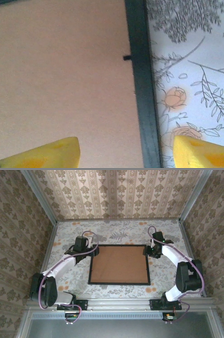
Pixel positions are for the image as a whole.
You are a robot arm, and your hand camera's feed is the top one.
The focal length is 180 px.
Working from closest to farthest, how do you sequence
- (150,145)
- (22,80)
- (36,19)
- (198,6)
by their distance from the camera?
(198,6)
(150,145)
(36,19)
(22,80)

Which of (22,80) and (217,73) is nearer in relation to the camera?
(217,73)

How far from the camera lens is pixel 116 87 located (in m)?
0.161

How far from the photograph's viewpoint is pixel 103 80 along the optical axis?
16.4 cm

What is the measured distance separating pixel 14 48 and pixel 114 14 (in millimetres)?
112

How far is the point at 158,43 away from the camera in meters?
0.144

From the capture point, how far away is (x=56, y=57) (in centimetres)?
17.4

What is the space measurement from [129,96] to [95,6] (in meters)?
0.086

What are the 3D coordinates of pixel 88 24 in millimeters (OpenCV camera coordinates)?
(-21, -54, 159)

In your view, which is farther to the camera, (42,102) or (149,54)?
(42,102)

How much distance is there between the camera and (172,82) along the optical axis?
0.147 metres

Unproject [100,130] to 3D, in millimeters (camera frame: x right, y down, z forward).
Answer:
(-11, 46, 176)

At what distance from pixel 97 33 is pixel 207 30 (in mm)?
92

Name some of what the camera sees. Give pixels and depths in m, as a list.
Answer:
- board [55,60]: 0.175 m

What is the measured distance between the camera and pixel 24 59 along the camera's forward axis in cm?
18.6

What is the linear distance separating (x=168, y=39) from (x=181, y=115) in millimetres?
66

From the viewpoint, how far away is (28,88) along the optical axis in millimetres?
192

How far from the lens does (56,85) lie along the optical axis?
18.1 cm
